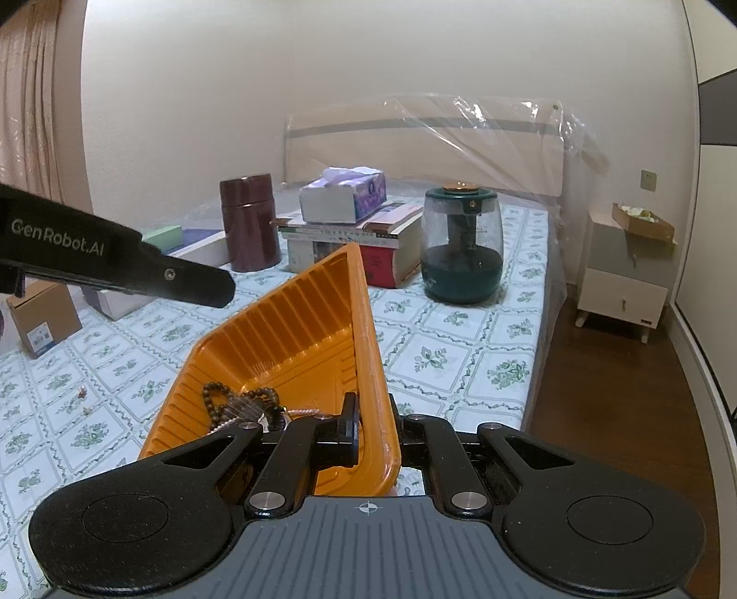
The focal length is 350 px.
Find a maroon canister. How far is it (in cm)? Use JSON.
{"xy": [248, 221], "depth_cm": 61.3}
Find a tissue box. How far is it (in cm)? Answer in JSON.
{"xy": [343, 197], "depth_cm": 48.7}
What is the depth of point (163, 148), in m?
1.203
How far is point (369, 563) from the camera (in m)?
0.042
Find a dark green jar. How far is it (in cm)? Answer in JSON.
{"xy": [460, 249], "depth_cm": 44.2}
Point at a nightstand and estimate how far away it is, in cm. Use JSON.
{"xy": [626, 276], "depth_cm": 108.0}
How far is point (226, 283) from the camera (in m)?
0.144
